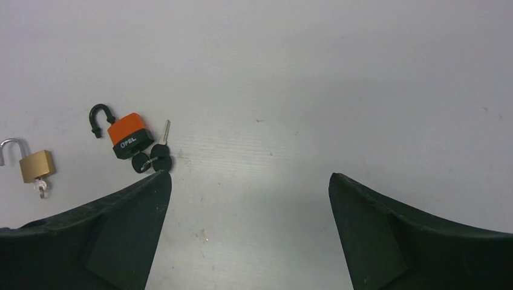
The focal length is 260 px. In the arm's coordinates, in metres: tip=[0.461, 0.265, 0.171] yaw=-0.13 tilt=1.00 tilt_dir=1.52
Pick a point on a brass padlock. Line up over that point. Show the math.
Brass padlock: at (36, 164)
Where the gripper would land: (266, 176)
Gap right in the picture ≈ -0.292 m
Gap up in the picture ≈ 0.012 m
Picture right, in the arm's axes = (cos(yaw), sin(yaw)) = (cos(-0.13), sin(-0.13)) = (0.992, -0.130)
Picture up, in the arm's axes = (-sin(yaw), cos(yaw)) = (0.130, 0.992)
Move = gap right * picture right + gap up * picture up = -0.292 * (0.992, -0.130) + 0.012 * (0.130, 0.992) = (-0.288, 0.050) m
New position = tip + move = (0.461, 0.265) + (-0.288, 0.050) = (0.173, 0.315) m
Distance to move = sqrt((-0.288)^2 + 0.050^2) = 0.292 m
Lined up before moving (within 0.02 m)? 0.292 >= 0.02, so no
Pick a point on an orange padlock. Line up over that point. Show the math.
Orange padlock: at (127, 136)
Where the gripper would land: (266, 176)
Gap right in the picture ≈ -0.163 m
Gap up in the picture ≈ 0.046 m
Picture right, in the arm's axes = (cos(yaw), sin(yaw)) = (cos(-0.13), sin(-0.13)) = (0.992, -0.130)
Picture up, in the arm's axes = (-sin(yaw), cos(yaw)) = (0.130, 0.992)
Move = gap right * picture right + gap up * picture up = -0.163 * (0.992, -0.130) + 0.046 * (0.130, 0.992) = (-0.156, 0.067) m
New position = tip + move = (0.461, 0.265) + (-0.156, 0.067) = (0.305, 0.332) m
Distance to move = sqrt((-0.156)^2 + 0.067^2) = 0.170 m
Lined up before moving (within 0.02 m)? 0.170 >= 0.02, so no
